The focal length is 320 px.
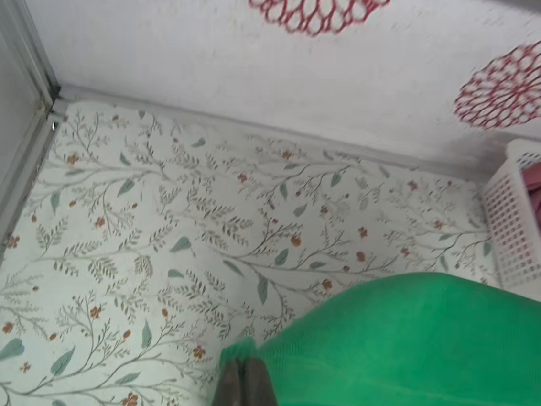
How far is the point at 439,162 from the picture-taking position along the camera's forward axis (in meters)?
0.658

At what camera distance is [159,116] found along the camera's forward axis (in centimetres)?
53.0

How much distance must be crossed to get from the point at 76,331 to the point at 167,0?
0.406 metres

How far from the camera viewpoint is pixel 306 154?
573mm

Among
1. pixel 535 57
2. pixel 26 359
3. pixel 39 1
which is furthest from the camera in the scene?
pixel 535 57

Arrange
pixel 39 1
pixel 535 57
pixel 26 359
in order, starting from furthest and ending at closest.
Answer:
pixel 535 57, pixel 39 1, pixel 26 359

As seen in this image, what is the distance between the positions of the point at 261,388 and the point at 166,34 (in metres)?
0.477

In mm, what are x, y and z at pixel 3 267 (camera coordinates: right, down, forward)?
(-338, 76, 383)

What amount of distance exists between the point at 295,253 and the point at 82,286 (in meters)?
0.295

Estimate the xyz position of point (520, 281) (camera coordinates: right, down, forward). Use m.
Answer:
(0.371, 0.109, 0.512)

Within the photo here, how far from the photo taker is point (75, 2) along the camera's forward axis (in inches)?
16.03

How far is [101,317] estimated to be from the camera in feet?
1.285

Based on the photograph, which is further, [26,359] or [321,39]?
[321,39]

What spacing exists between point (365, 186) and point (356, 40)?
0.747 feet

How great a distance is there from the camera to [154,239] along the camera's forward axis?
44.7 centimetres

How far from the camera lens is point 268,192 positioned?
0.524m

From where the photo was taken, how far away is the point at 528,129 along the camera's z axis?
59.0 cm

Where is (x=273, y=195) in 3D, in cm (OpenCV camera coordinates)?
(0.1, -1.2, 52.4)

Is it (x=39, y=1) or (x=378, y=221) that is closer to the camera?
(x=39, y=1)

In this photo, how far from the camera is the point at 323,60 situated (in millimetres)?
478

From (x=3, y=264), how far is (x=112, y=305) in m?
0.146

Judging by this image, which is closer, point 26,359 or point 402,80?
point 26,359

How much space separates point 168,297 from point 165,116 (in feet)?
0.923
